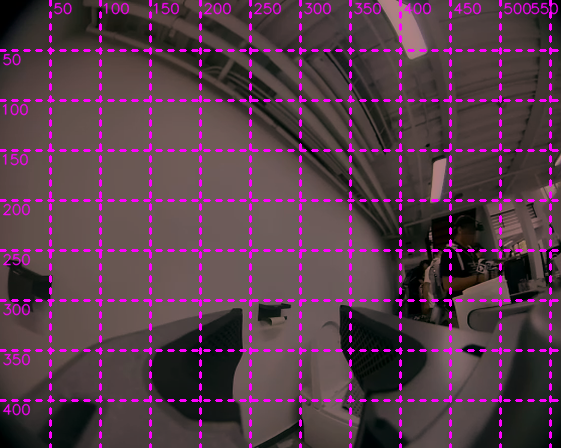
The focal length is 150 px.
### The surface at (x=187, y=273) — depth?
roughly 61.8 centimeters

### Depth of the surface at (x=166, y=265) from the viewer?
roughly 56.8 centimeters

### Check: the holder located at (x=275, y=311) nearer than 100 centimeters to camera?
yes

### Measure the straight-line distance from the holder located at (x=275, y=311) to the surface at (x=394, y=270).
roughly 494.2 centimeters

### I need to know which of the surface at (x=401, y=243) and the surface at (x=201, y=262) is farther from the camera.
the surface at (x=401, y=243)

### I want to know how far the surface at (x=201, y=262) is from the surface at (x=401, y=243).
roughly 566.3 centimeters

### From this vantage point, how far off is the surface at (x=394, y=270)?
roughly 399.0 centimeters

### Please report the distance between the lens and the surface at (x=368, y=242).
roughly 249.5 centimeters

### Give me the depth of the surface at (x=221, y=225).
roughly 80.1 centimeters

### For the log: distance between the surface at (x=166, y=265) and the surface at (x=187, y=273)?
roughly 10.1 centimeters

